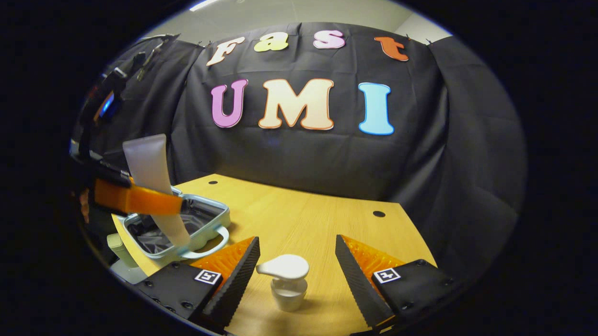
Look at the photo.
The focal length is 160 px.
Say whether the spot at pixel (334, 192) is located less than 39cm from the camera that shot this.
no
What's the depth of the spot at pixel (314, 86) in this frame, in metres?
0.687m
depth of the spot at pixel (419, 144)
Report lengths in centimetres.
63.2cm
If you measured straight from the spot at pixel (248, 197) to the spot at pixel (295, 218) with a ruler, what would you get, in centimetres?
25.3cm
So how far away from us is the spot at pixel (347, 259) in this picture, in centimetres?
10.6cm
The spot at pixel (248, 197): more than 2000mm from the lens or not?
no
